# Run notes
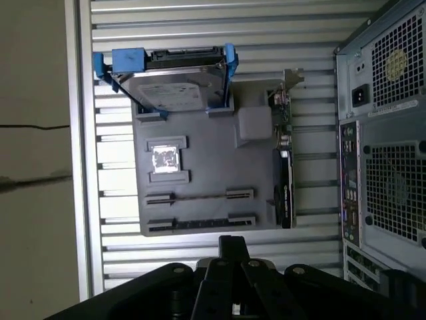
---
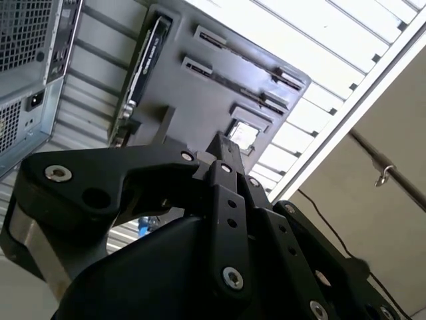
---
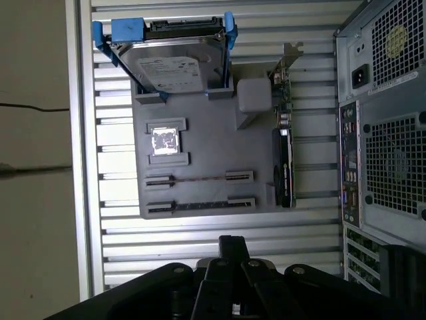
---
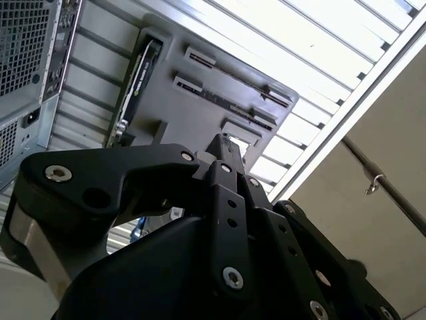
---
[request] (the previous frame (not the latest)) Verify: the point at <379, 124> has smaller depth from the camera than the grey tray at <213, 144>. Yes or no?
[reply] Yes.
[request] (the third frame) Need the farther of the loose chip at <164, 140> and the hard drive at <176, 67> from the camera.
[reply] The loose chip.
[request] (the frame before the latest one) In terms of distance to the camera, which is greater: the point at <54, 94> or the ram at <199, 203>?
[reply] The point at <54, 94>.
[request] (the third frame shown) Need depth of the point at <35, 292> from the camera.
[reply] Around 121.4cm.
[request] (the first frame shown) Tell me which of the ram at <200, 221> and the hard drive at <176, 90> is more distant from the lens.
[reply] The ram.
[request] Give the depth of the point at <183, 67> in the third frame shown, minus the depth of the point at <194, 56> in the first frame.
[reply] 5.2cm.
